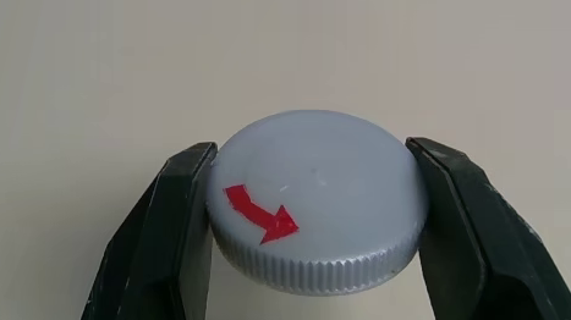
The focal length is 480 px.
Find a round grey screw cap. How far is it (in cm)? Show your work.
Pixel: (317, 199)
Endpoints: (207, 203), (426, 203)
Size in pixels = 426 - 207 = 219 px
Physical size ~ 4.7 cm
Depth = focal length * physical size / size in pixels = 480 * 4.7 / 219 = 10.3 cm
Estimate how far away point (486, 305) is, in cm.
8.1
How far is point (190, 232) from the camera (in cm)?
9.1
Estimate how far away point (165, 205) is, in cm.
9.4
